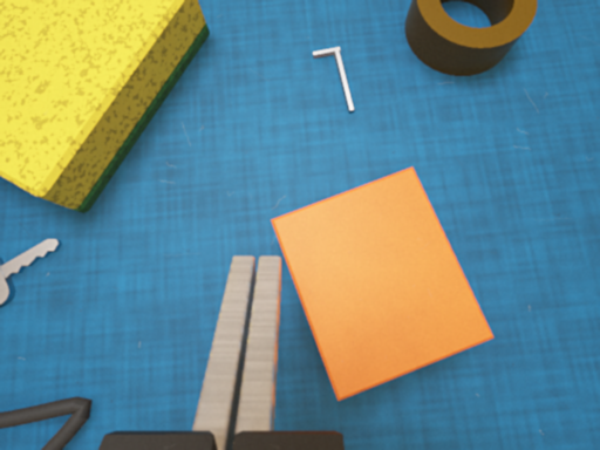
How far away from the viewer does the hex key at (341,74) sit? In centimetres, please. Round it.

16 cm.

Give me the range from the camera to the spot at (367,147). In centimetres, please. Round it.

16 cm.

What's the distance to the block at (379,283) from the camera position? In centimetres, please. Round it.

11 cm.

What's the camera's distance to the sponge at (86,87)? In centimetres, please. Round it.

13 cm.

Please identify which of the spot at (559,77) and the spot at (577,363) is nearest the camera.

The spot at (577,363).

